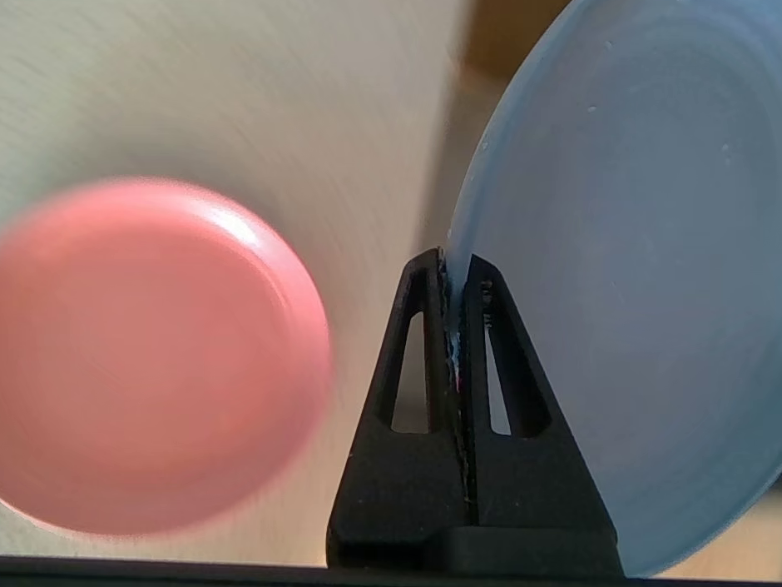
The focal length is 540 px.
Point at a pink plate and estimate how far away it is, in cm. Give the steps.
Pixel: (133, 369)
Opposite edges: (45, 205), (217, 512)
Size in pixels = √((217 − 45)² + (512 − 205)²) = 352 px
Real size ≈ 19.6 cm
Depth = focal length × real size ÷ size in pixels = 540 × 19.6 ÷ 352 = 30.1 cm
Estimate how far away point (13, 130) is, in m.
0.289
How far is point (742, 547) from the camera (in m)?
0.556
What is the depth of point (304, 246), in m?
0.354
